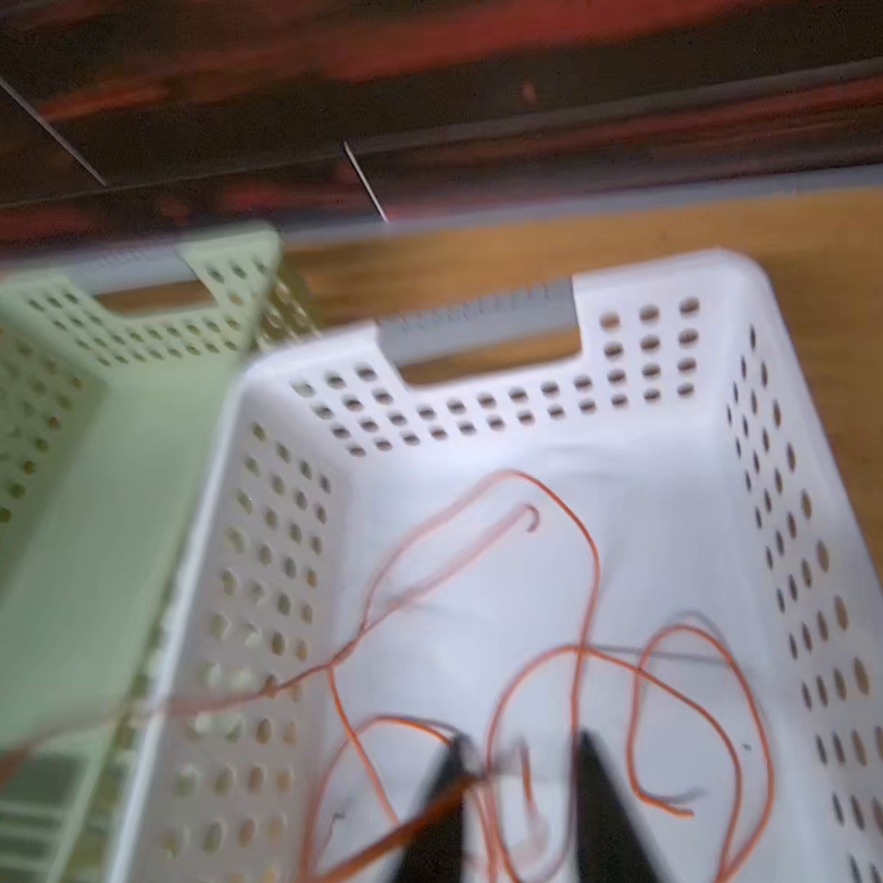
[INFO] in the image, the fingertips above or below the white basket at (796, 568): below
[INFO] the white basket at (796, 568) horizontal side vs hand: right
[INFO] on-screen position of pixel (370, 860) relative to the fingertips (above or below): below
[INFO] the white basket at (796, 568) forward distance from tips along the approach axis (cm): 7.2
